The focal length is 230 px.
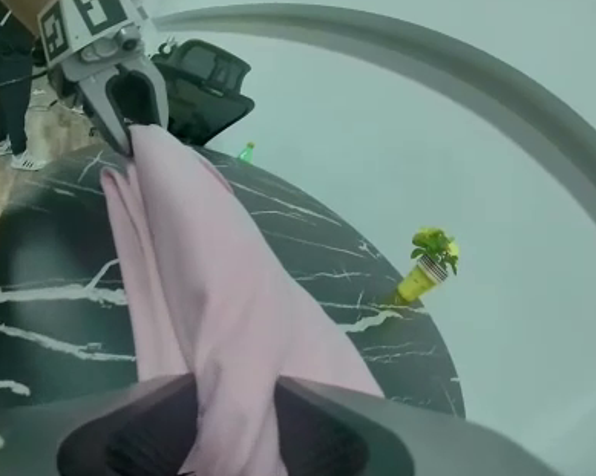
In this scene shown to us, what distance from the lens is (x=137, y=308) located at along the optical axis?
0.418 ft

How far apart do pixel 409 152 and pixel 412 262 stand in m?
0.42

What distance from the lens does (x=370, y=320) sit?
1.108 ft

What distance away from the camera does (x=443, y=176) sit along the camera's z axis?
0.84m

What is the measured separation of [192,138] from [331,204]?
772 mm

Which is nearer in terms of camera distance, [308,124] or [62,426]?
[62,426]

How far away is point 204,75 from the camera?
0.78 meters

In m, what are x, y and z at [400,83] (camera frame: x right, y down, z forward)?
(0.459, -0.648, 0.907)

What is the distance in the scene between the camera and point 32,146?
103.6 centimetres

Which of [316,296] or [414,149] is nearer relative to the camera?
[316,296]

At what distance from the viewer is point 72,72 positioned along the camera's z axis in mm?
135

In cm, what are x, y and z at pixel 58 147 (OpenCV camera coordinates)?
(-190.0, -84.8, 122.8)

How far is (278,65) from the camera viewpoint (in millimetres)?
1250

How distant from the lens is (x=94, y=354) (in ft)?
0.30

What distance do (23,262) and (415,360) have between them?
49.1 cm

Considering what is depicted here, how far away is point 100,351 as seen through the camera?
0.10m

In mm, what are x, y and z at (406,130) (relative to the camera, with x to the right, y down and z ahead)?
(448, -428, 908)

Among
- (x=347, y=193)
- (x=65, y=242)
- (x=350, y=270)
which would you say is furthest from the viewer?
(x=347, y=193)

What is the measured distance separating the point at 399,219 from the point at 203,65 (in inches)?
38.26

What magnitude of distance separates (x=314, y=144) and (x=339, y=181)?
232mm

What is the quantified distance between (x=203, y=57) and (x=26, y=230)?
944 mm

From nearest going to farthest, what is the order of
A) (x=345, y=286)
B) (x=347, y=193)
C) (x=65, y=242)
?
(x=65, y=242) < (x=345, y=286) < (x=347, y=193)

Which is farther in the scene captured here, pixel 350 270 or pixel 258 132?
pixel 258 132
